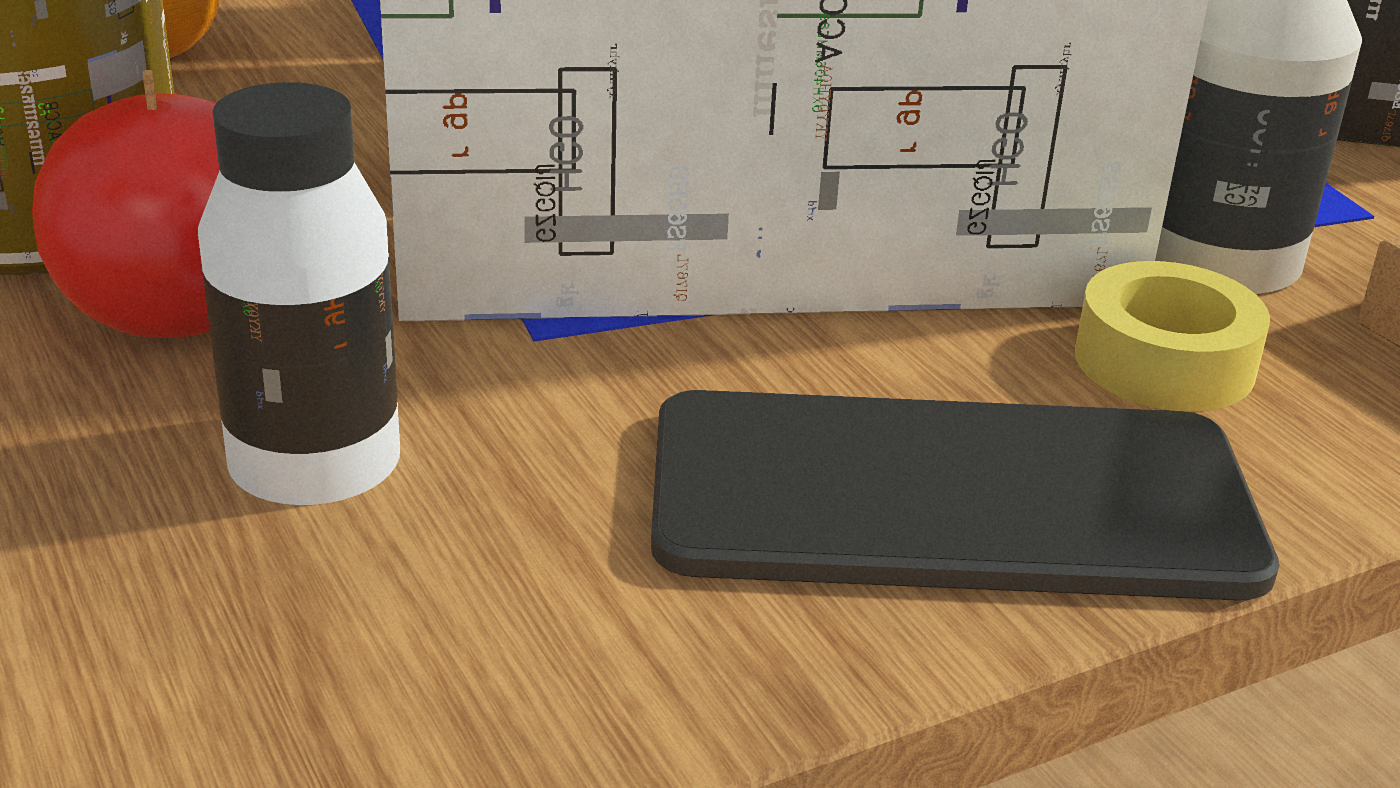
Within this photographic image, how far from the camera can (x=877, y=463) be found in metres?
0.43

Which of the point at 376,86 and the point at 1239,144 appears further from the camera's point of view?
the point at 376,86

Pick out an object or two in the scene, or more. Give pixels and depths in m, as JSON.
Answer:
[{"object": "phone", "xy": [955, 496], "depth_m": 0.424}]

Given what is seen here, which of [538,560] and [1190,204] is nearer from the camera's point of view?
[538,560]

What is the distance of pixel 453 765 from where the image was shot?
0.35 metres

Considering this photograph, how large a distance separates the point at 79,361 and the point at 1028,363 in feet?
0.85

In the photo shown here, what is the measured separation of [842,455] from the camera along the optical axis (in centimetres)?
43.6

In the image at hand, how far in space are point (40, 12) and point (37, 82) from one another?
0.02m

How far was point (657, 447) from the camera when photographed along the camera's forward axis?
1.439ft

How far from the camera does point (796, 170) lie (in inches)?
19.03

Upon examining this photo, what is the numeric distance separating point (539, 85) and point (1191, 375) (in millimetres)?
189

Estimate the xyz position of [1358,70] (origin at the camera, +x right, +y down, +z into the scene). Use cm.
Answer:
(23.0, -11.3, 61.4)

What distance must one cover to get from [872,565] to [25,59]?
26.5 cm

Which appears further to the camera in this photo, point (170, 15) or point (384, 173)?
point (170, 15)

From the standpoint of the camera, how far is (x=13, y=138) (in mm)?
483

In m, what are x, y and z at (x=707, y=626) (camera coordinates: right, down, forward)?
(0.002, 0.052, 0.392)

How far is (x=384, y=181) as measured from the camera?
0.57m

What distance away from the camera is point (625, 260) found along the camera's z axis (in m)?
0.49
